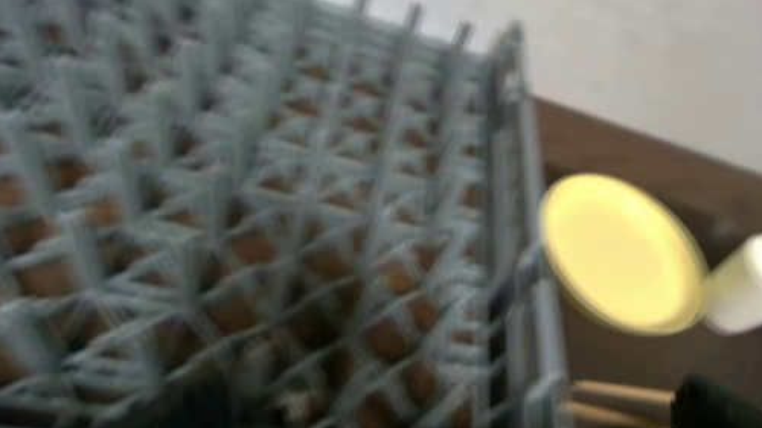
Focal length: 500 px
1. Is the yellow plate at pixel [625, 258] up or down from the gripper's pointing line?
down
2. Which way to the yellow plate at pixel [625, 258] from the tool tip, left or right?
right
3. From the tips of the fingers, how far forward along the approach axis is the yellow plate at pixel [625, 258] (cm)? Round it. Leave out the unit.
37
